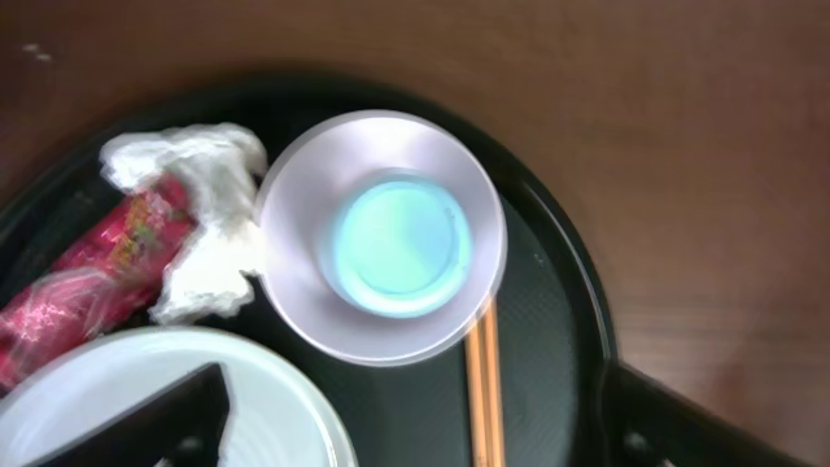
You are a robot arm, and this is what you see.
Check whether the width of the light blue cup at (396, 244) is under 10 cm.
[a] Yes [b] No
[a]
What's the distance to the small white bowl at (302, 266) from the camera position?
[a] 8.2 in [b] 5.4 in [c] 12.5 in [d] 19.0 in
[a]
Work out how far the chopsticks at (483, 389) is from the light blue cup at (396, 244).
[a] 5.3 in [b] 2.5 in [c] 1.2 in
[a]
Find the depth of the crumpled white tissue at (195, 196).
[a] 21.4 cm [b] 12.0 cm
[a]
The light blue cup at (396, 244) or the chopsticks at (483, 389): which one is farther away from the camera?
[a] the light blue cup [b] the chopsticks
[b]
